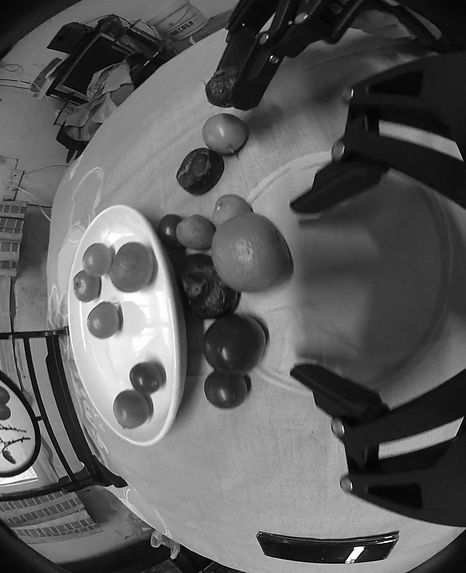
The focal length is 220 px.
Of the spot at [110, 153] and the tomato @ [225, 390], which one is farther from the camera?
spot at [110, 153]
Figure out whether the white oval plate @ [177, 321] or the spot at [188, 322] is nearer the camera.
white oval plate @ [177, 321]
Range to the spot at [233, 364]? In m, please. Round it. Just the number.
0.12
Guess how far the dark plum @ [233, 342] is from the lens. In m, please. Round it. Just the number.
0.12
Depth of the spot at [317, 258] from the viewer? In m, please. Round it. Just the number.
0.12
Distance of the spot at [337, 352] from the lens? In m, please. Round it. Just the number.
0.12
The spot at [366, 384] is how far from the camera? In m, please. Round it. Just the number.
0.11
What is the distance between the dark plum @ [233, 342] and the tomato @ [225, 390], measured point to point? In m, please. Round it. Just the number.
0.04
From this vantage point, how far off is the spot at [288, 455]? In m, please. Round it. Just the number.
0.13
